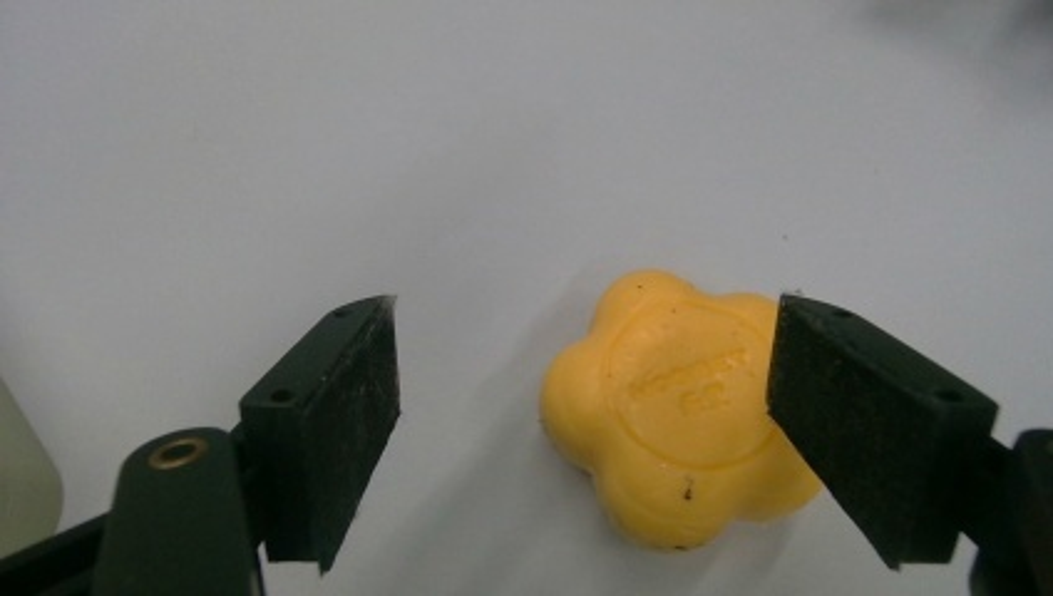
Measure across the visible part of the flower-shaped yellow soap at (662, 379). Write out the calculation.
Actual span ≈ 6.1 cm
Edges: (637, 275), (703, 543)
Span in the image = √((703 − 637)² + (543 − 275)²) = 276 px
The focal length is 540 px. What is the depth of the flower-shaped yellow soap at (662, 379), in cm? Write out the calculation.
Depth = focal length × actual span / span in the image = 540 × 6.1 / 276 = 11.9 cm
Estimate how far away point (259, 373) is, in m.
0.161
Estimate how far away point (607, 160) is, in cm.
19.4
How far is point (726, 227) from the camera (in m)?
0.178
